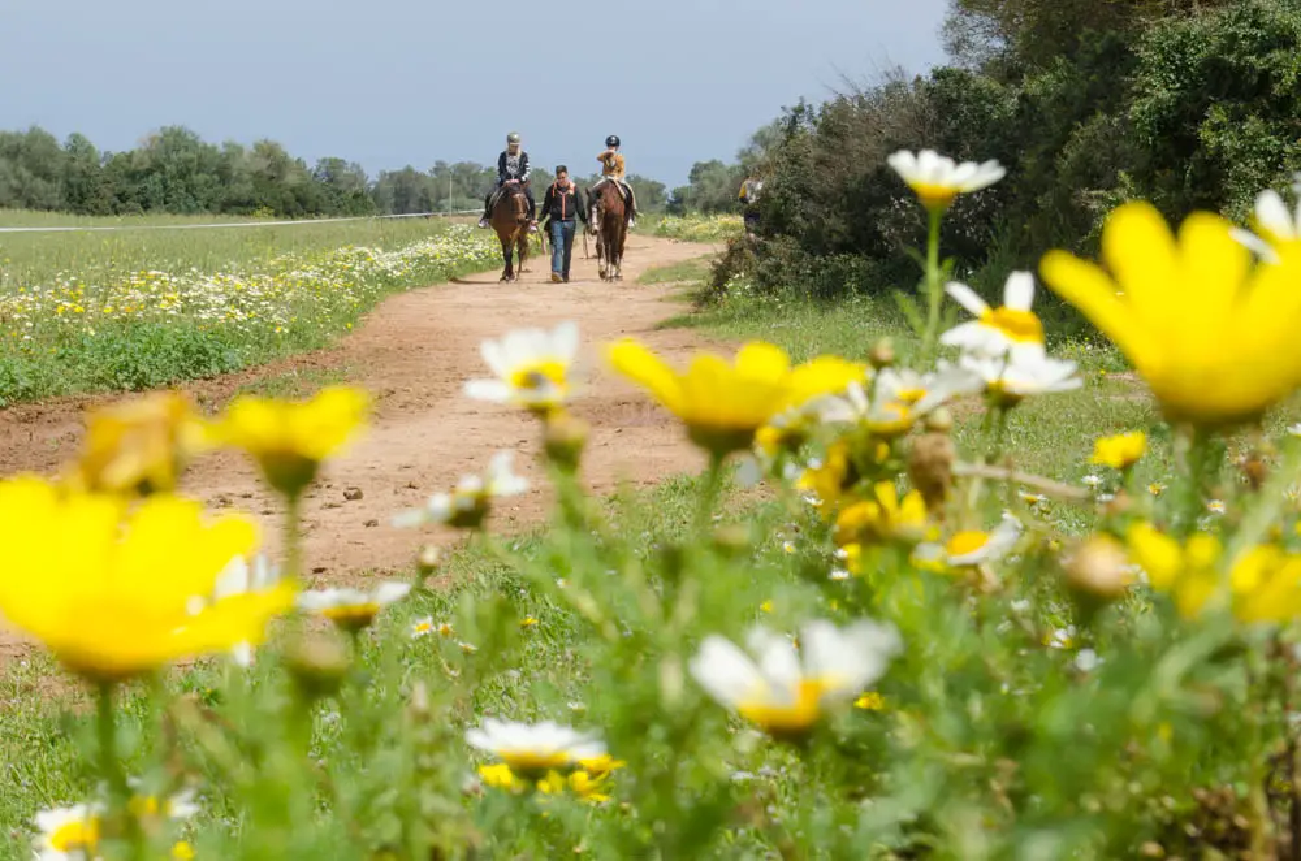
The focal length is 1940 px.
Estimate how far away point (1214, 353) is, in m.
0.62
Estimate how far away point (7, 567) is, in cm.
61.1
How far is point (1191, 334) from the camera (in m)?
0.62
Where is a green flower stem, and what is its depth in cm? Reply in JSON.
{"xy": [933, 285], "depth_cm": 70.2}
